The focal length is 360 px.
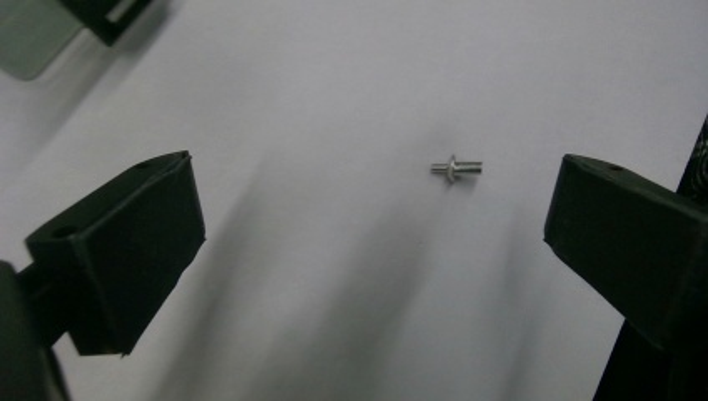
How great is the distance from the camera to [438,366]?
0.387ft

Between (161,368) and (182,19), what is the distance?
11.6cm

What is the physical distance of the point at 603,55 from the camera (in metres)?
0.15

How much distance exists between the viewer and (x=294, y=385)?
11.2 centimetres

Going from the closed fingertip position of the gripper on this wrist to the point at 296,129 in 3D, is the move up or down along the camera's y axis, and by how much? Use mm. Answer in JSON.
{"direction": "up", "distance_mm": 20}

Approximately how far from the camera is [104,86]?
120 millimetres

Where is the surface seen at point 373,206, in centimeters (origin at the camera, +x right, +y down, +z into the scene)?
(0.7, 0.2, 12.4)

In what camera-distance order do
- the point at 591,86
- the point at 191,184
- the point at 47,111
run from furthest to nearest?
the point at 591,86, the point at 47,111, the point at 191,184

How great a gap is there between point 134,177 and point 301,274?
0.194ft

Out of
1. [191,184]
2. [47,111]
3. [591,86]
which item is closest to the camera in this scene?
[191,184]

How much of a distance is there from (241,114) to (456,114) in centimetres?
7.7

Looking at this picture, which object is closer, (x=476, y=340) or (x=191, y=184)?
(x=191, y=184)

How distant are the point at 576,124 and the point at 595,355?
8.5 centimetres

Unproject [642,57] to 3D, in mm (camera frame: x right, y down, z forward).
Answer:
(120, -60, 150)

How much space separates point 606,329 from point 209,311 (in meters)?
0.14

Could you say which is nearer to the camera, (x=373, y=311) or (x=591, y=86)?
(x=373, y=311)

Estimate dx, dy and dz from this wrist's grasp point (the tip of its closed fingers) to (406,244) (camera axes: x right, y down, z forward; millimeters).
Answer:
(13, 20, 16)

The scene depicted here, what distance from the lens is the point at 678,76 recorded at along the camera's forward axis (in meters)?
0.15

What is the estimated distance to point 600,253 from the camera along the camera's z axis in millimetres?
76

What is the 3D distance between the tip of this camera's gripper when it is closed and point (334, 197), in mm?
20

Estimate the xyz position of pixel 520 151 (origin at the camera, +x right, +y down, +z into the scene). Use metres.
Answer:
(0.062, -0.019, 0.135)

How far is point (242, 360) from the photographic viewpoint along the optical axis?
111 mm

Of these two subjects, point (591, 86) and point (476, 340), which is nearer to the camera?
point (476, 340)

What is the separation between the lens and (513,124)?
5.38 inches

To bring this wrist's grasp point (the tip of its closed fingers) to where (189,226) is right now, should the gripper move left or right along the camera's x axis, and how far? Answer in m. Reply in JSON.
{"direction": "left", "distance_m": 0.043}

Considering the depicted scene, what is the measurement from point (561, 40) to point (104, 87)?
0.17m

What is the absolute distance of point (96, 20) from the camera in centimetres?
10.9
